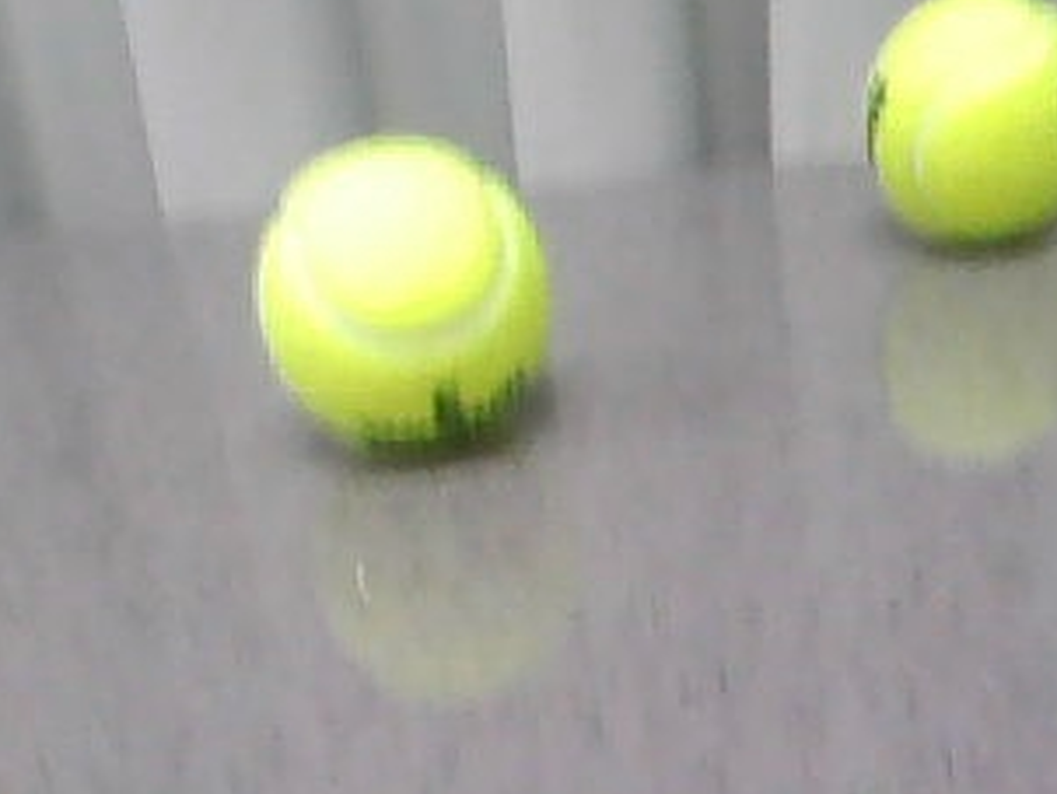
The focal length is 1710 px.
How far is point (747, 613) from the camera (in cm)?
32.3
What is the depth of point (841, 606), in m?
0.322
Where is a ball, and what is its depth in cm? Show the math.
Position in the image: (397, 271)
Opposite edges: (402, 138), (402, 445)
Size in pixels = 445 − 138 = 307 px
True size ≈ 7.1 cm
Distance = focal length × true size ÷ size in pixels = 1710 × 7.1 ÷ 307 = 39.5 cm
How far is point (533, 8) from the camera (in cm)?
60.7
